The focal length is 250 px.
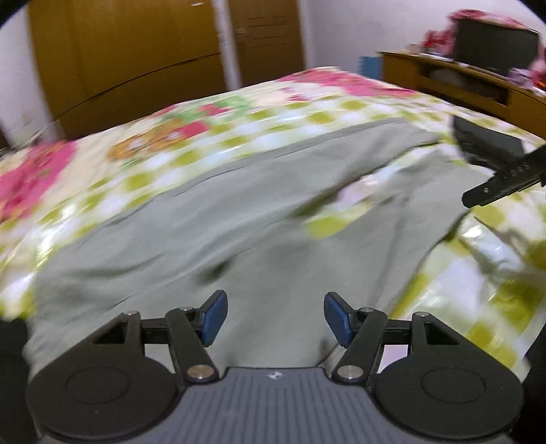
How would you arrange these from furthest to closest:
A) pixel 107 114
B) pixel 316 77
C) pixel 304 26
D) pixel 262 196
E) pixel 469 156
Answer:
pixel 304 26 → pixel 107 114 → pixel 316 77 → pixel 469 156 → pixel 262 196

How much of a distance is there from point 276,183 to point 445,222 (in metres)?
0.231

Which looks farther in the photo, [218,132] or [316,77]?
[316,77]

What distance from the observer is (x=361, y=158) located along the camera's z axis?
1.196 ft

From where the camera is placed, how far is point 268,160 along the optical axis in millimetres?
400

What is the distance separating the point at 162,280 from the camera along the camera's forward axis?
236 millimetres

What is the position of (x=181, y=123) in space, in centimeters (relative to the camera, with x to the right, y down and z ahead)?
(-29.2, -34.7, 70.1)

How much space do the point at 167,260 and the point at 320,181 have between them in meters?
0.215

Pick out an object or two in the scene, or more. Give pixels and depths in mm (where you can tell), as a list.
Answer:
- wooden desk (461, 85): 916 mm
- black folded garment (10, 338)

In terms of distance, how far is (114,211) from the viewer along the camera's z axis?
14.78 inches

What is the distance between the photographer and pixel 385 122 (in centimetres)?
49.0

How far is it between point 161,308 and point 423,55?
1813mm

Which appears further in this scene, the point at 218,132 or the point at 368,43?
the point at 368,43

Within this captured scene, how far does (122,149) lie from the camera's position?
2.137 feet

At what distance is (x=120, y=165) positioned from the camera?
57.3 centimetres

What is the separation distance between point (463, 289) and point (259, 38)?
295.9cm

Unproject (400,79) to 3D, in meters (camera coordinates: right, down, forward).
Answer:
(0.805, -0.986, 1.245)

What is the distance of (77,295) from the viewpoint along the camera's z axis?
0.209 m
